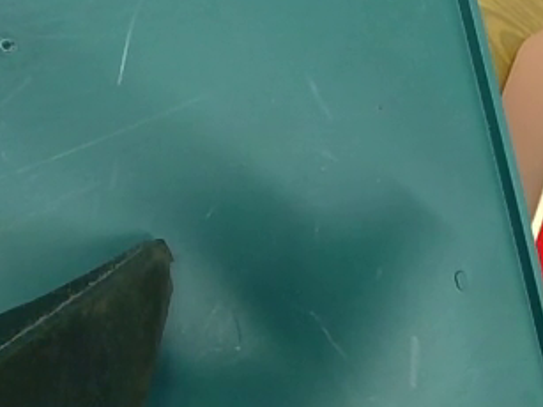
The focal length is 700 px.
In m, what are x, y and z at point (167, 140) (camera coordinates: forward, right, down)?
(0.161, -0.023, -0.014)

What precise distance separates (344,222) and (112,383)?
2.73 inches

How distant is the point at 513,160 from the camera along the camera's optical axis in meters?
0.18

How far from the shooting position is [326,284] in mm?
172

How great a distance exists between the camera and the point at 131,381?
0.446 ft

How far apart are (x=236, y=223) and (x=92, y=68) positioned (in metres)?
0.05

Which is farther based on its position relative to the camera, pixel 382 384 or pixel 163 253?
pixel 382 384

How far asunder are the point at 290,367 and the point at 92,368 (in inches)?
2.39

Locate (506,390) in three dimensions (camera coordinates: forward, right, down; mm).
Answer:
(185, 64, 51)

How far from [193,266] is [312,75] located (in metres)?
0.05

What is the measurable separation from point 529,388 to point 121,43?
0.14m

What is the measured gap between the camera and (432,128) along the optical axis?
18.1 centimetres

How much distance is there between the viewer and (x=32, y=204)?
0.15 m

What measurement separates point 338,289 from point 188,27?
2.83 inches

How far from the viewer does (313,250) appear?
171 millimetres

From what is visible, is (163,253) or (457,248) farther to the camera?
(457,248)

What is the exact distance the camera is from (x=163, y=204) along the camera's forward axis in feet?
0.53

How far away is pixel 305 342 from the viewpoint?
170mm

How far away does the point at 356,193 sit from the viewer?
17.4cm

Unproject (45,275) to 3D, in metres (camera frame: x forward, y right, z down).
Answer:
(0.154, -0.046, 0.014)
